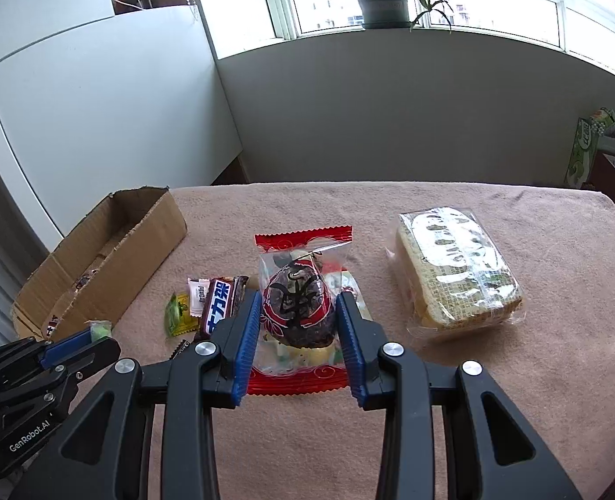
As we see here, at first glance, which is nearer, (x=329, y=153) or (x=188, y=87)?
(x=188, y=87)

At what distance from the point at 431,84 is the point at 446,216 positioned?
1.802 ft

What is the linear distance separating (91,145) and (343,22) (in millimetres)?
1303

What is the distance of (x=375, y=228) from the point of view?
0.877 feet

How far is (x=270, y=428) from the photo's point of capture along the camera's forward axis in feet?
0.491

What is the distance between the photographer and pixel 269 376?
108mm

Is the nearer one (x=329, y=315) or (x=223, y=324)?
(x=223, y=324)

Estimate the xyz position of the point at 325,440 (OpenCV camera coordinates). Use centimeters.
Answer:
(1.2, 12.0, 13.9)

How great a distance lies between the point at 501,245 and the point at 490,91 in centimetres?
56.7

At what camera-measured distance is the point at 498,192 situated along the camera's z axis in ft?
0.864

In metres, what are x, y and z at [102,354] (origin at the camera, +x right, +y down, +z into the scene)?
(-0.128, 0.070, 0.126)

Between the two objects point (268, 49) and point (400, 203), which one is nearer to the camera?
point (400, 203)

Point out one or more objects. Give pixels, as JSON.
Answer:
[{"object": "pink-covered table", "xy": [514, 391]}, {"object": "green carton", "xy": [584, 151]}]

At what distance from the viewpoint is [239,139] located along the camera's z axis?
80.4 centimetres

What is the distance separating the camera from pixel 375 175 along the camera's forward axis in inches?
30.45

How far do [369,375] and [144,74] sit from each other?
0.651m

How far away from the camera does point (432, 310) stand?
0.160 m

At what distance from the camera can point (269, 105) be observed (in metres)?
0.696
